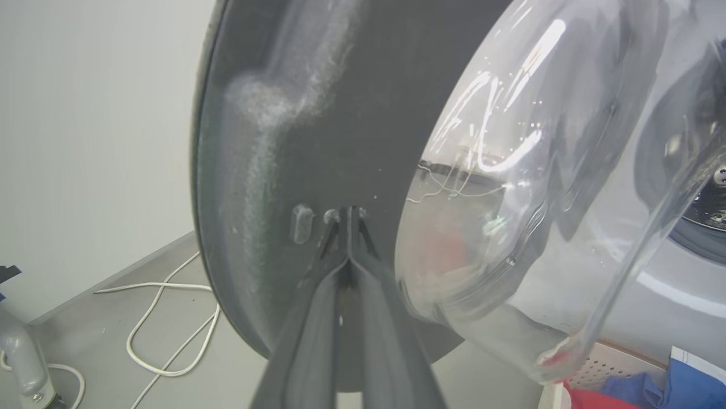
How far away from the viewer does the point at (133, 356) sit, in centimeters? 58.5 centimeters.
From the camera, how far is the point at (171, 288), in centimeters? 74.6 centimeters.
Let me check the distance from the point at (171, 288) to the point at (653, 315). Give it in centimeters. 105.6 centimeters.
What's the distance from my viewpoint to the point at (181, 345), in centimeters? 60.9 centimeters.
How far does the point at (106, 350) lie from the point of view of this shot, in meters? 0.597 meters.
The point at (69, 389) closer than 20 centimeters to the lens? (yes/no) No.
